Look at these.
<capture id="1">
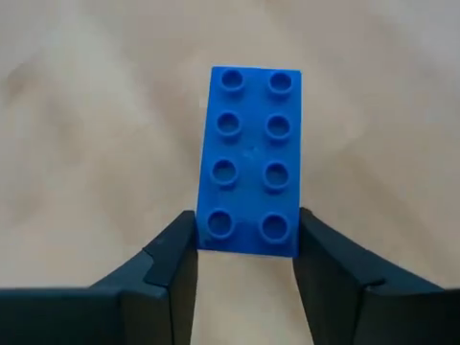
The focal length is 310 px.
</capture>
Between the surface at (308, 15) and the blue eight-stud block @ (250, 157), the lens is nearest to the blue eight-stud block @ (250, 157).
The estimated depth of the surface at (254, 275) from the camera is 15.2 cm.
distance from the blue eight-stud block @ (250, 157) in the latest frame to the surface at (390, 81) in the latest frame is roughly 11.0 cm
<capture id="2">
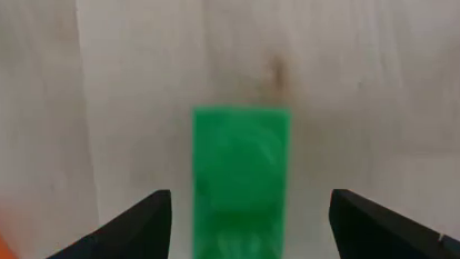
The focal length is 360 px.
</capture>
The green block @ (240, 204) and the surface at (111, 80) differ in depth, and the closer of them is the green block @ (240, 204).
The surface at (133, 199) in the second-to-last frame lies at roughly 16.9 cm from the camera.
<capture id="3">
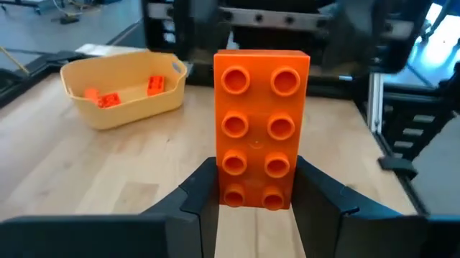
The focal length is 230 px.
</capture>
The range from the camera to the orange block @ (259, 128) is 8.7 cm.
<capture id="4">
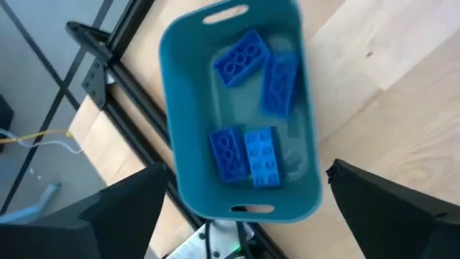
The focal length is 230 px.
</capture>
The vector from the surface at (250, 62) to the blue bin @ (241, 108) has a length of 5.7 cm.
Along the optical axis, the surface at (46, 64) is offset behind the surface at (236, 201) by 148.9 cm.
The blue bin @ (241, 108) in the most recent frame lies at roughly 29.1 cm from the camera.
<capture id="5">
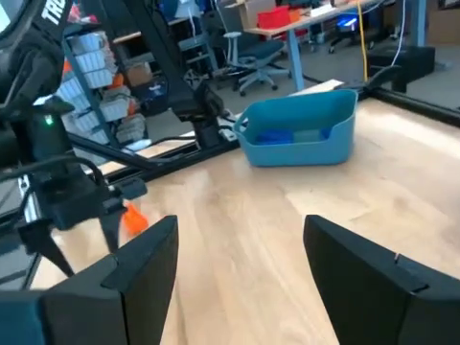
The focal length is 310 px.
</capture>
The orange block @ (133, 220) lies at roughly 50.1 cm from the camera.
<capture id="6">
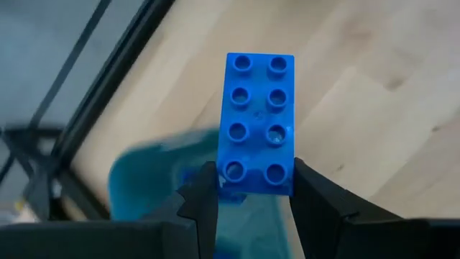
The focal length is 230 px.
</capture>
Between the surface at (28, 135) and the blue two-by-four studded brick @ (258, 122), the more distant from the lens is the surface at (28, 135).
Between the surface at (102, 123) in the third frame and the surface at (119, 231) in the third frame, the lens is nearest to the surface at (119, 231) in the third frame.
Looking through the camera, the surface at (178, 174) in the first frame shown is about 16.8 cm away.
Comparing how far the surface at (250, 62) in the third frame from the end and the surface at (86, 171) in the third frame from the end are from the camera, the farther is the surface at (86, 171) in the third frame from the end.
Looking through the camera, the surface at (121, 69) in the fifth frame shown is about 351.7 cm away.
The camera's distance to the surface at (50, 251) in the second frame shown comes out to 14.7 cm.
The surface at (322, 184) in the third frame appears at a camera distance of 7.5 cm.
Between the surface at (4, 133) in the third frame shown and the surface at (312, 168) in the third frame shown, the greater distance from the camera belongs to the surface at (4, 133) in the third frame shown.
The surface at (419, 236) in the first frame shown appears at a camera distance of 14.7 cm.
